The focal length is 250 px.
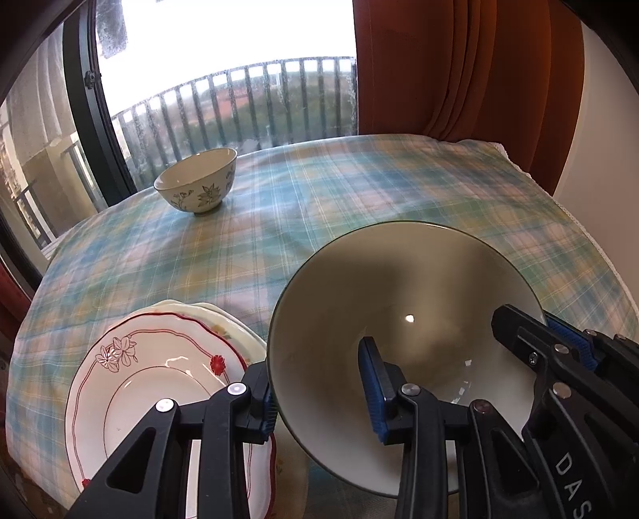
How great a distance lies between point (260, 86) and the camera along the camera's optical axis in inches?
17.85

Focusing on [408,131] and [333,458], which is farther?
[408,131]

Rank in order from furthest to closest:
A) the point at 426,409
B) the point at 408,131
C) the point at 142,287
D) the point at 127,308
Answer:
the point at 408,131 → the point at 142,287 → the point at 127,308 → the point at 426,409

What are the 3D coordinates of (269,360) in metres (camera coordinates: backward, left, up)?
(-0.087, 0.020, -0.030)

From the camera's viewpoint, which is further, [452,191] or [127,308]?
[452,191]

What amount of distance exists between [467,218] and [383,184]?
13.2 cm

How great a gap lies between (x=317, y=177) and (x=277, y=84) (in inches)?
14.10

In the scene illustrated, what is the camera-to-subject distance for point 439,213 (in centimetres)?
28.7

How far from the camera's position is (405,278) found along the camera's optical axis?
0.139 meters

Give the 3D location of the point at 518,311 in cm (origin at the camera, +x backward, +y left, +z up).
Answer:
(-8.9, -9.3, -1.5)

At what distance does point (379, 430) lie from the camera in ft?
0.229

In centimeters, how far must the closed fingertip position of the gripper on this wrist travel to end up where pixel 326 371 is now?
1.8

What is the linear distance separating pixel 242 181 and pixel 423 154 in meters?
0.350

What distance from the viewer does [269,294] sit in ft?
0.709

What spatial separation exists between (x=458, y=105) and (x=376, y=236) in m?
0.508

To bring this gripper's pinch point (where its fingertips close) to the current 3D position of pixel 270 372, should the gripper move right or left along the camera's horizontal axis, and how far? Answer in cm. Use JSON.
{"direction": "left", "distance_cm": 1.9}

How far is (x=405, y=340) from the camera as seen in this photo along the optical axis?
14.2 cm

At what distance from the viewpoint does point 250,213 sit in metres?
0.302

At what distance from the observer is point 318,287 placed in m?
0.122

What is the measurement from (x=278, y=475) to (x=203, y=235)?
27.8cm

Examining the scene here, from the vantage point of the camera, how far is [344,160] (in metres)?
0.396

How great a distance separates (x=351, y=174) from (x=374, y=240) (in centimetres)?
27.1

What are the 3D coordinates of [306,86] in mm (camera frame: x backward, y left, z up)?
(-478, 43, 489)

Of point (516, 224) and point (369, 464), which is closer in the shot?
point (369, 464)

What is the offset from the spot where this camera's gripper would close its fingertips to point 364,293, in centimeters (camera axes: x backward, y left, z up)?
(-0.8, -2.4, 2.7)

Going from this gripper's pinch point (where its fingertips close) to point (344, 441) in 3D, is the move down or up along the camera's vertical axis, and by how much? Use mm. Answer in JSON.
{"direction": "down", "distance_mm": 32}

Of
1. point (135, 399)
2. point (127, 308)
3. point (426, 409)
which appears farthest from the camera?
point (127, 308)
